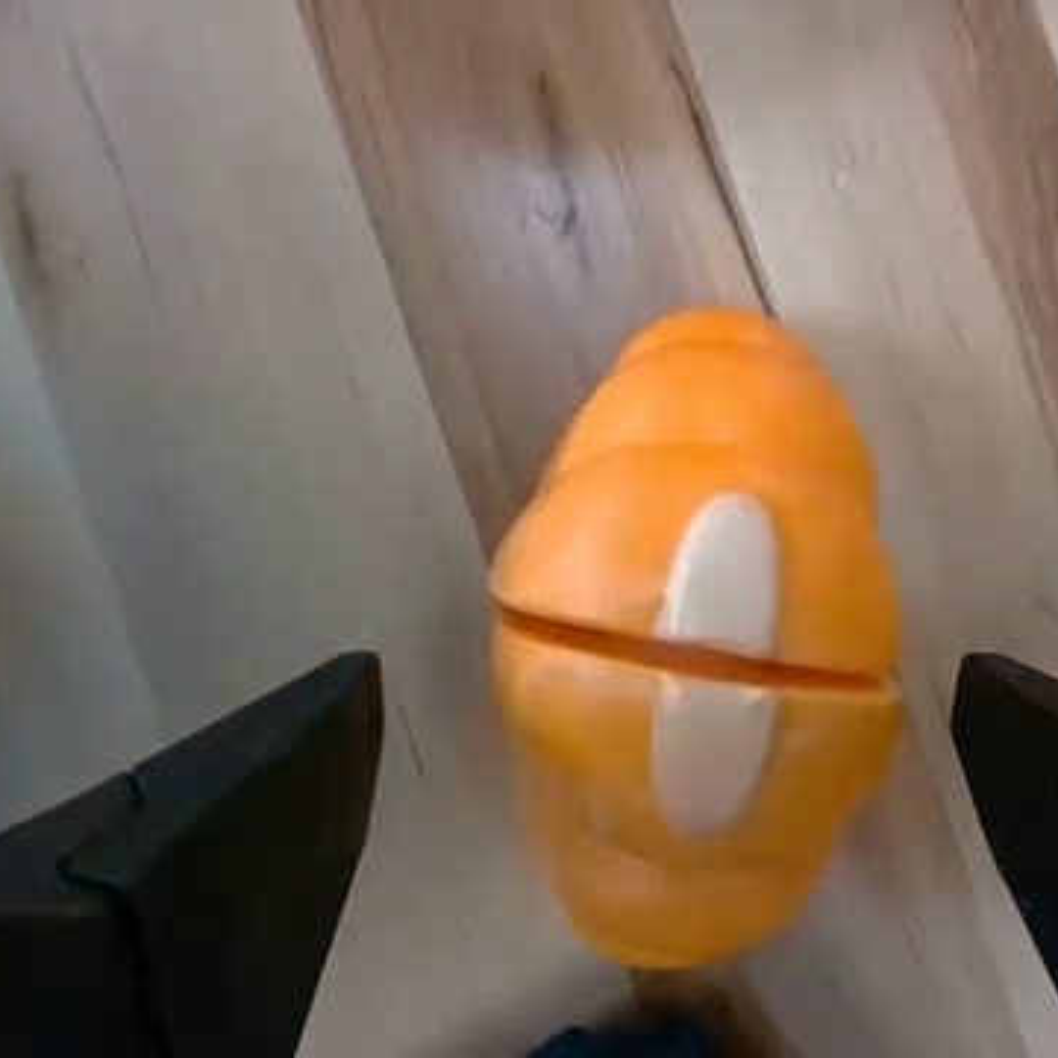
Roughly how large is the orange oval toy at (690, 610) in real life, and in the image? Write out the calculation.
Real span ≈ 6.5 cm
Endpoints: (646, 333), (745, 948)
Apparent span = √((745 − 646)² + (948 − 333)²) = 623 px
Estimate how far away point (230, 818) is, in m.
0.070
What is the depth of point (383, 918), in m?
0.115
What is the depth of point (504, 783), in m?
0.116
